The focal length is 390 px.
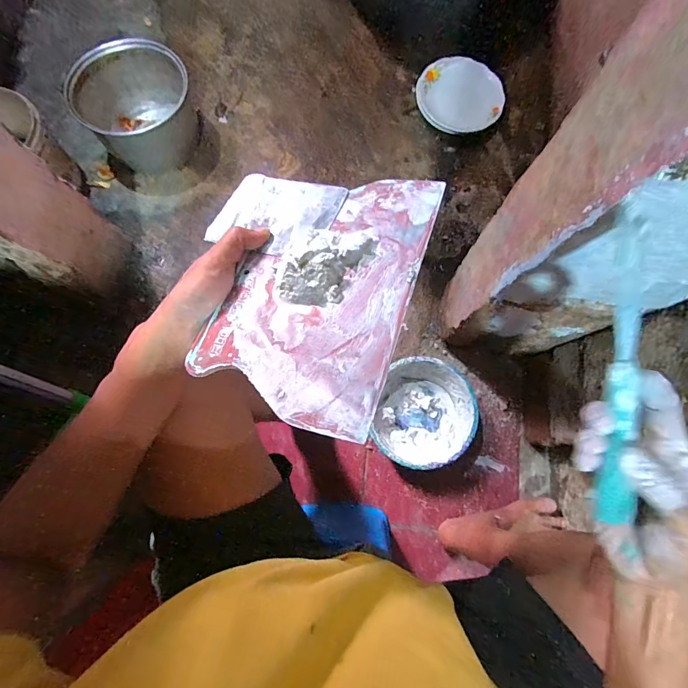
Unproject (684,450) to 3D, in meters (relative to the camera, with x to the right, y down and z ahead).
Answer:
(0.222, 0.070, 0.257)

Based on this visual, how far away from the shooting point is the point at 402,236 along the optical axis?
28.9 cm

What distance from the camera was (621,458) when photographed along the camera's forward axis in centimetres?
23.7

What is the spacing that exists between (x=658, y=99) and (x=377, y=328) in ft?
0.784

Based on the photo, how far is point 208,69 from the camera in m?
1.016

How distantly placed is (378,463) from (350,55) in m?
0.993

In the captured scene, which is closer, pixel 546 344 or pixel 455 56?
pixel 546 344

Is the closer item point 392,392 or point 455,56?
point 392,392

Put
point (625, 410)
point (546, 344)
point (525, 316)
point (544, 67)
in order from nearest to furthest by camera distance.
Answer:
point (625, 410)
point (525, 316)
point (546, 344)
point (544, 67)

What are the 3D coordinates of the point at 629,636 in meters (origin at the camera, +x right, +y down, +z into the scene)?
(0.200, 0.206, 0.277)

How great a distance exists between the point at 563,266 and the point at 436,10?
888 mm

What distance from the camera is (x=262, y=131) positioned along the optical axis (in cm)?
97.2

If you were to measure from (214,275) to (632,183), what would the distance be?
0.306 metres

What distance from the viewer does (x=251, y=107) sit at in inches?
39.17

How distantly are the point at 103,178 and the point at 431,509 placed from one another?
1018mm

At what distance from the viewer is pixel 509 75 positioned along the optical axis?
95.2 cm

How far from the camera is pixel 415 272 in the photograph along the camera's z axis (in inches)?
10.54

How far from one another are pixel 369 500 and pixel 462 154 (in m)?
0.834

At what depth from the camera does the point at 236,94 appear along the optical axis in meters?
1.002

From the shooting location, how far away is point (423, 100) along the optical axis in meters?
0.974

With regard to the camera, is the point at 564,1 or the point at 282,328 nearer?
the point at 282,328

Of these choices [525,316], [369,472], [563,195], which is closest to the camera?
[563,195]

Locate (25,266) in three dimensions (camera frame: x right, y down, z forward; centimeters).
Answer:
(-47.7, -11.6, 59.2)
